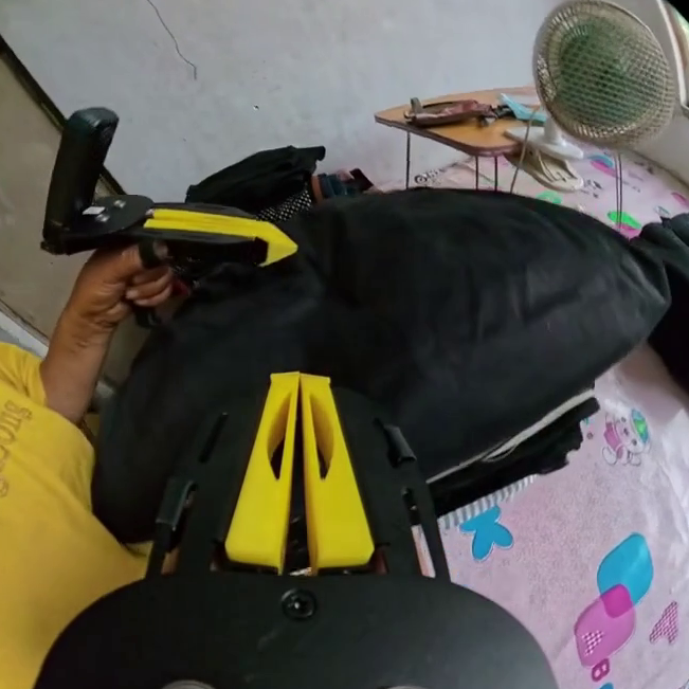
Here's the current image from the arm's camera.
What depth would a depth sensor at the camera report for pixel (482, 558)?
Roughly 0.436 m
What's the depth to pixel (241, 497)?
Roughly 0.062 m
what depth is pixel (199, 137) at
Roughly 0.814 m
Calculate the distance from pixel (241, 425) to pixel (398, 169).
Roughly 1.426 m
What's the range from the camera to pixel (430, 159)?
Roughly 1.241 m
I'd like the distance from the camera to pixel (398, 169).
Roughly 1.221 m
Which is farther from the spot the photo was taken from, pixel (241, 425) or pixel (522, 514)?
Pixel (522, 514)
